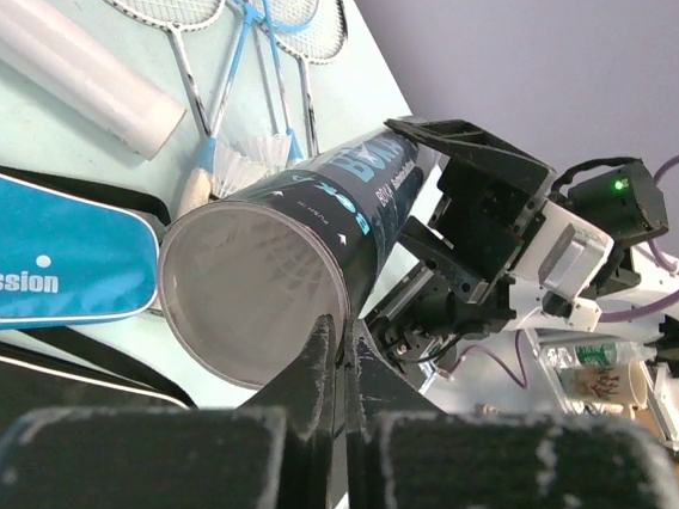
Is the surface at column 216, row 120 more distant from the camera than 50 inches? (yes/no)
No
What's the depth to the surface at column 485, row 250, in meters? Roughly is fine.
0.36
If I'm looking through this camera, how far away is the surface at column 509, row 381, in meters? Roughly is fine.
0.85
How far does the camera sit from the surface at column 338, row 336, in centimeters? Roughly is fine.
13
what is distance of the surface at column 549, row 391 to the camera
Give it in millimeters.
941
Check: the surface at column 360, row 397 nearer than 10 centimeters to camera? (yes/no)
Yes
